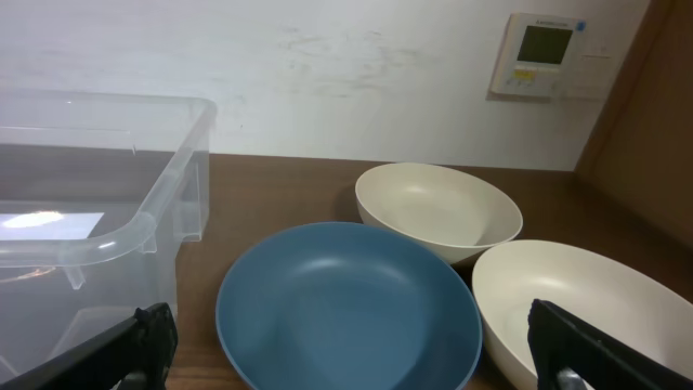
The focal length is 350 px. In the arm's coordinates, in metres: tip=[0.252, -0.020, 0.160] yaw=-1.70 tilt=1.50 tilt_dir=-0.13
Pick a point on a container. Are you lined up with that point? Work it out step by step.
Container: pixel (104, 153)
Spot straight below the gripper: below the picture
Error right in the picture ≈ -0.269 m
Error up in the picture ≈ 0.303 m
Picture right, in the arm's axes = (cos(yaw), sin(yaw)) = (cos(-1.70), sin(-1.70)) = (-0.129, -0.992)
Picture up, in the arm's axes = (-sin(yaw), cos(yaw)) = (0.992, -0.129)
Move = error right × picture right + error up × picture up = -0.269 × (-0.129, -0.992) + 0.303 × (0.992, -0.129) = (0.335, 0.228) m
New position = tip + move = (0.252, -0.020) + (0.335, 0.228) = (0.587, 0.208) m
Length of the move = √(0.335² + 0.228²) = 0.405 m
Lined up (within 0.02 m)? 0.405 ≥ 0.02, so no
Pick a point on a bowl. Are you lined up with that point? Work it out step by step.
Bowl: pixel (425, 200)
Spot straight below the gripper: below the picture
Error right in the picture ≈ 0.131 m
Error up in the picture ≈ 0.382 m
Picture right, in the arm's axes = (cos(yaw), sin(yaw)) = (cos(-1.70), sin(-1.70)) = (-0.129, -0.992)
Picture up, in the arm's axes = (-sin(yaw), cos(yaw)) = (0.992, -0.129)
Move = error right × picture right + error up × picture up = 0.131 × (-0.129, -0.992) + 0.382 × (0.992, -0.129) = (0.362, -0.179) m
New position = tip + move = (0.252, -0.020) + (0.362, -0.179) = (0.614, -0.199) m
Length of the move = √(0.362² + (-0.179)²) = 0.404 m
Lined up (within 0.02 m)? 0.404 ≥ 0.02, so no
